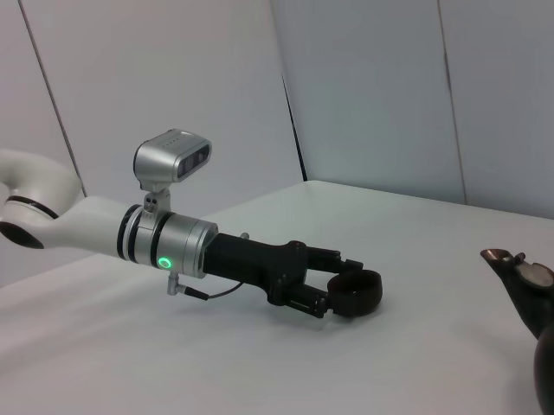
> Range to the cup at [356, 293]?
47.1 centimeters
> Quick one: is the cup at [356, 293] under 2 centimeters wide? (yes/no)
no
